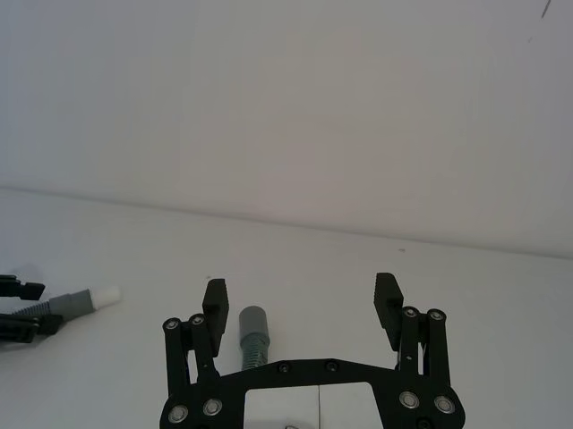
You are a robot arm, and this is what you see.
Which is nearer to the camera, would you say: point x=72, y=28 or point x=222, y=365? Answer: Point x=222, y=365.
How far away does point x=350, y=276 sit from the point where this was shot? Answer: Around 0.460 metres.
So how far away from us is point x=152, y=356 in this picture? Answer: Around 0.359 metres.
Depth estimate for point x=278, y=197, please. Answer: Around 0.579 metres.
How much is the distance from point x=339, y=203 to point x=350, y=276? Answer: Around 0.148 metres.
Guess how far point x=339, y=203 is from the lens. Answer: Around 0.569 metres.
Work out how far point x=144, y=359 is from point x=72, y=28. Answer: Around 0.455 metres.
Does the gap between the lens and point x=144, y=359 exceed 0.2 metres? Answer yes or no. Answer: Yes.
